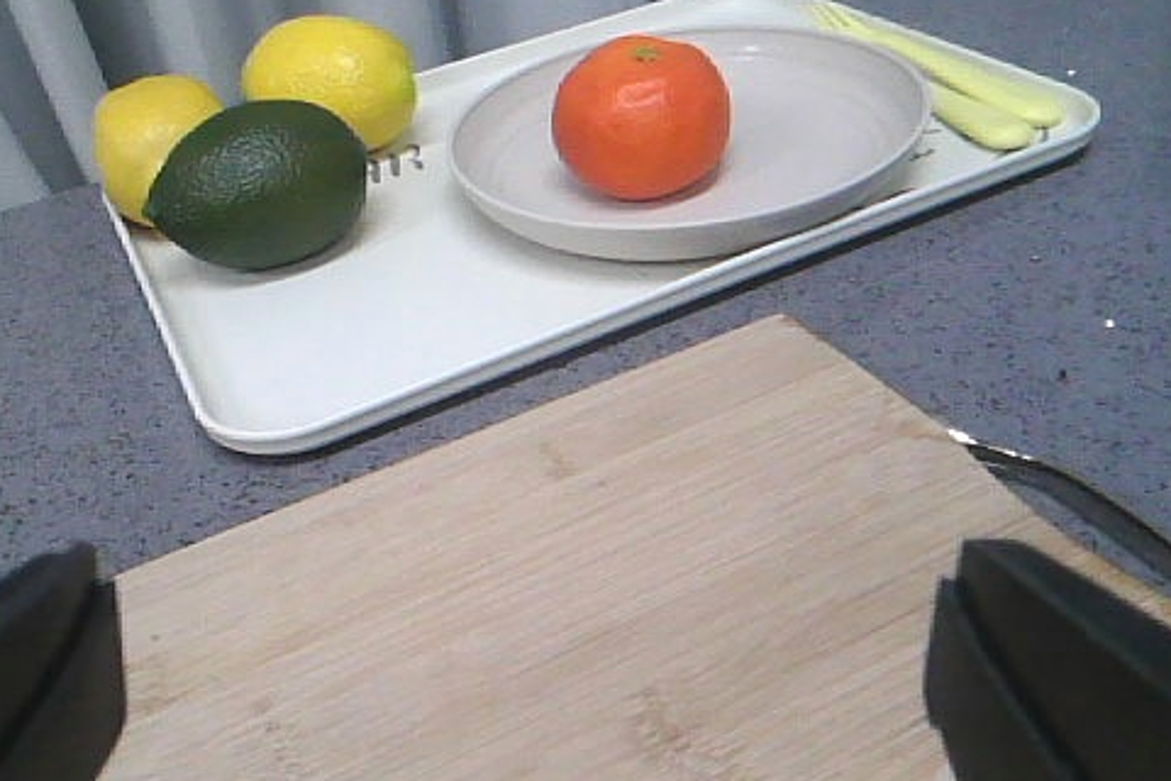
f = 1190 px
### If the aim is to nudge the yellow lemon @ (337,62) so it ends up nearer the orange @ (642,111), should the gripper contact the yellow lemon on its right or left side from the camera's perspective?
left

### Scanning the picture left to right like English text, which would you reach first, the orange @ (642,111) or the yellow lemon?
the yellow lemon

